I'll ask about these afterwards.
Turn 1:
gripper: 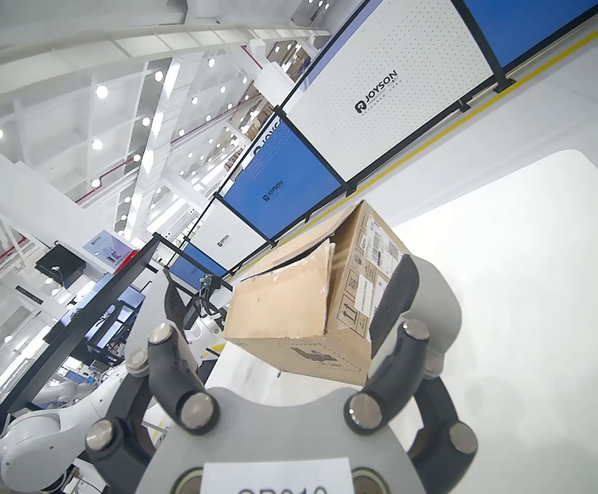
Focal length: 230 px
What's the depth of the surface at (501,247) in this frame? About 30.8 centimeters.
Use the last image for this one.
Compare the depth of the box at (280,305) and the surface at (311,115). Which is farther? The surface at (311,115).
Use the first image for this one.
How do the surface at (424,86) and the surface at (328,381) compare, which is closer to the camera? The surface at (328,381).
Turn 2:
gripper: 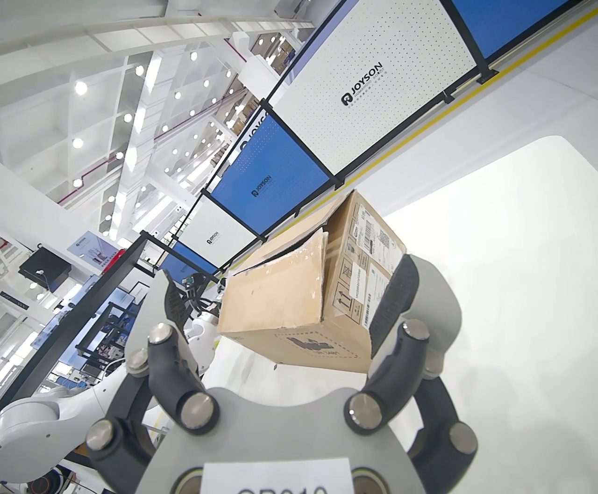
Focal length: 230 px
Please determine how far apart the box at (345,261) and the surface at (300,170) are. About 244.9 centimeters.
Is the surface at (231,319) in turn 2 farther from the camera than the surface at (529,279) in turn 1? Yep.
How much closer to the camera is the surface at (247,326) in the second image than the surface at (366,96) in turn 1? 159.2 centimeters.
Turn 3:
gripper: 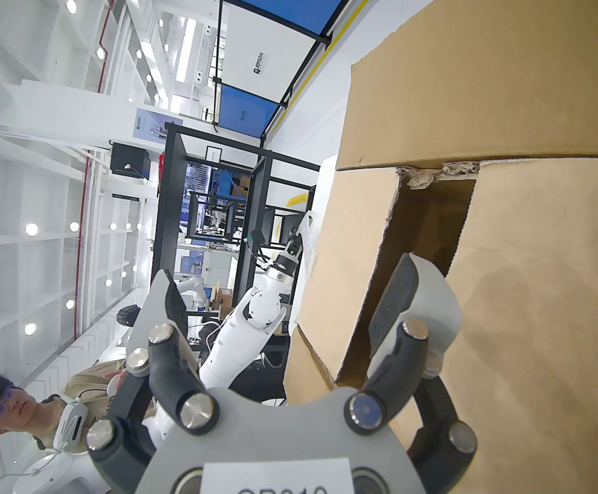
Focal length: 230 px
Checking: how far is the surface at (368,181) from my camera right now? About 22.2 centimeters.
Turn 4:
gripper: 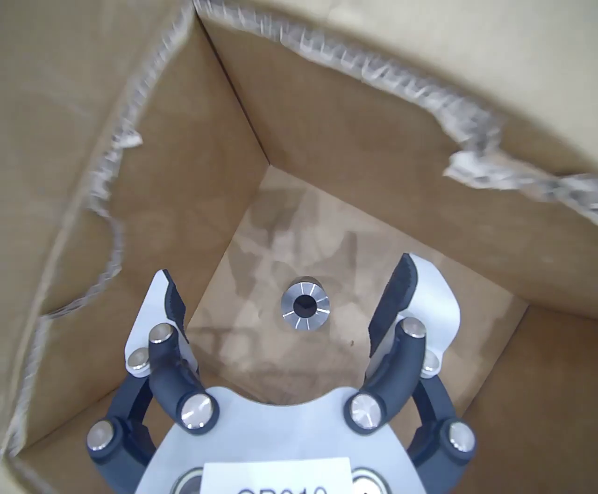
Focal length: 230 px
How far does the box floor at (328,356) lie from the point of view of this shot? About 23.0 centimeters.
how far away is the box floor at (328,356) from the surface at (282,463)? About 18.2 centimeters.
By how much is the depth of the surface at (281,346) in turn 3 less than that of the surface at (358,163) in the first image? 149.5 centimeters.
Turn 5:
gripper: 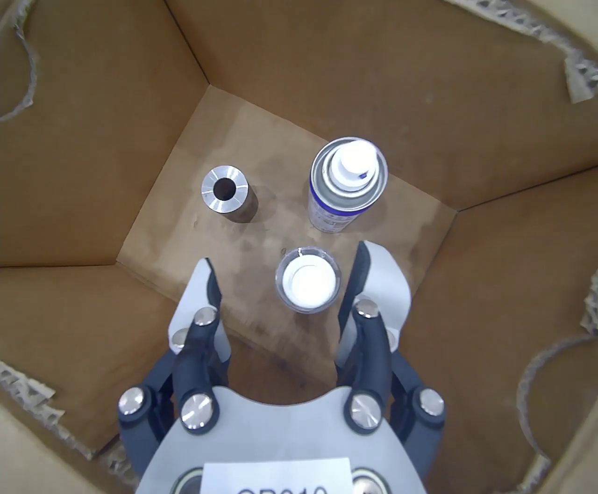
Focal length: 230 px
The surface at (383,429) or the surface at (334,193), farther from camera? The surface at (334,193).
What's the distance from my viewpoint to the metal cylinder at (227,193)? About 19.5 centimeters.
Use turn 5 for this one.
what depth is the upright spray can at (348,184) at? About 11.6 centimeters.
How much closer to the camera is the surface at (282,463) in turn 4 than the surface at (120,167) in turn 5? 13.6 centimeters.
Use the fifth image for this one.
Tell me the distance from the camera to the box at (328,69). About 14.4 centimeters.
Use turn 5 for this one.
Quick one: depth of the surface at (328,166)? About 12.3 centimeters.
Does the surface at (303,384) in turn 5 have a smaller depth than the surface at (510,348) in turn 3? Nope.
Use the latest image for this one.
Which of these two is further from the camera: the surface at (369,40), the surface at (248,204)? The surface at (248,204).
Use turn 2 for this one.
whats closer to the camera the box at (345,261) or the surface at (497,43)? The box at (345,261).
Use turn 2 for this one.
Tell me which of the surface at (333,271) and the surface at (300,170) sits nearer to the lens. The surface at (333,271).
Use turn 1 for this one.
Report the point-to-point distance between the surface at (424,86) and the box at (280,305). About 233.0 centimeters.
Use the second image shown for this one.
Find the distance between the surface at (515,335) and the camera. About 22.9 centimeters.
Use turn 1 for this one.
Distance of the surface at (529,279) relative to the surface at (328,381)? About 33.2 centimeters.
